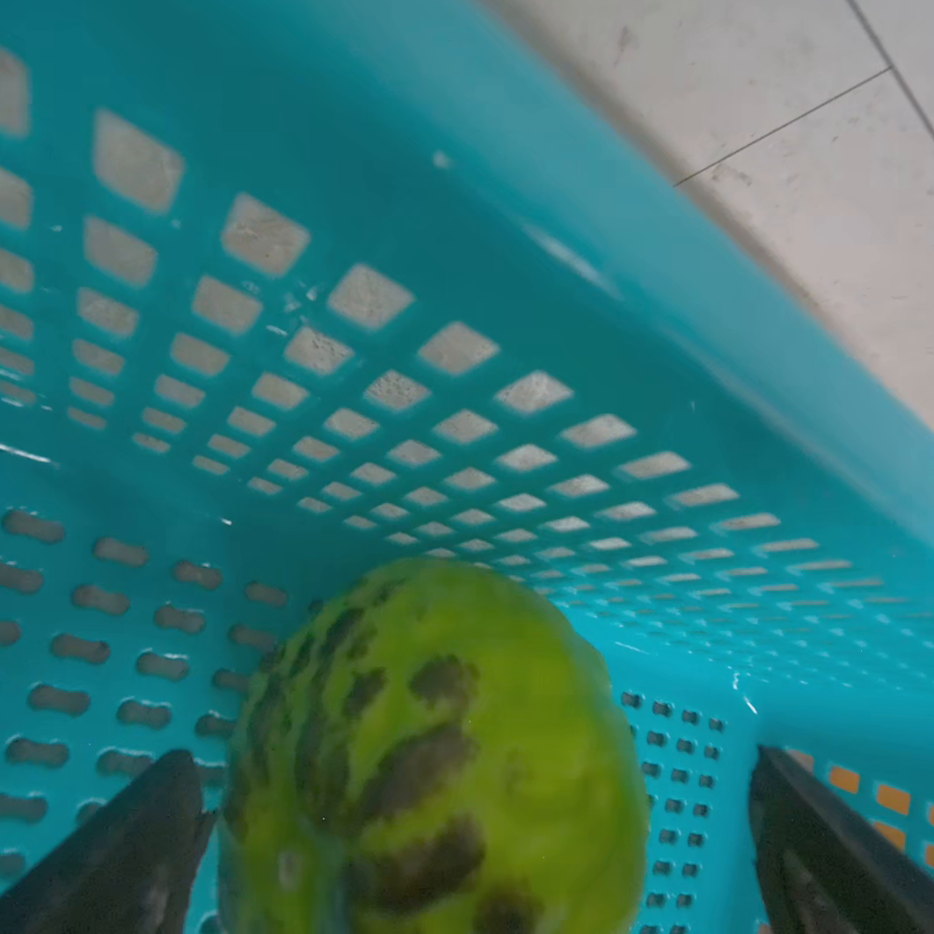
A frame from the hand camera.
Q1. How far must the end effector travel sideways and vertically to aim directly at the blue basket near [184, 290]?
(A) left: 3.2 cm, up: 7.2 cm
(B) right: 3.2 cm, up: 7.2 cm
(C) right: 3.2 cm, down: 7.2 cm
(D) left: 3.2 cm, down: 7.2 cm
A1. A

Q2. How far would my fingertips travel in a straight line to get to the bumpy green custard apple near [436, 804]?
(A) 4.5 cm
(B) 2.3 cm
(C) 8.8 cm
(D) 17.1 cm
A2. B

